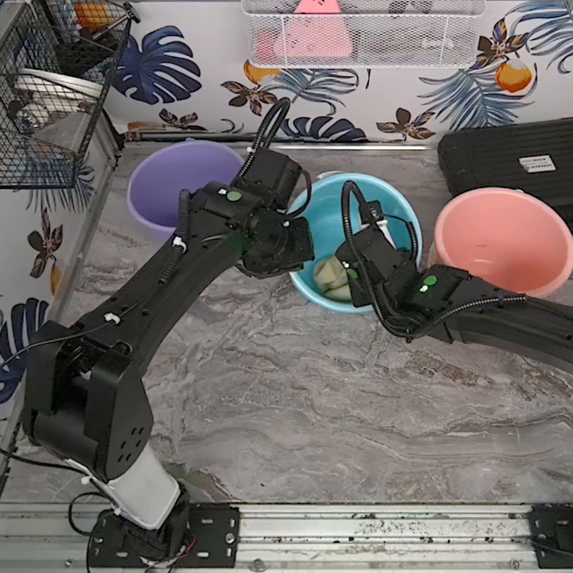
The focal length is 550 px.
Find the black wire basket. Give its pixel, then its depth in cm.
(26, 107), 85.0 cm
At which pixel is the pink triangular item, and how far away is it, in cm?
(317, 31), 89.0 cm
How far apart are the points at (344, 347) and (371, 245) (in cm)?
34.3
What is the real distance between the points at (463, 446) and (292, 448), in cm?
26.3
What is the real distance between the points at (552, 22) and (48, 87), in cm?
86.8
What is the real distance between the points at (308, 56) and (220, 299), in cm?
46.1
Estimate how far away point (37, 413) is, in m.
0.47
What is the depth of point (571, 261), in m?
0.84
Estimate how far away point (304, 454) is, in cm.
83.3
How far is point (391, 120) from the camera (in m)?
1.23
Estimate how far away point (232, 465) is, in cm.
82.6
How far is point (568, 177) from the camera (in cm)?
109.3
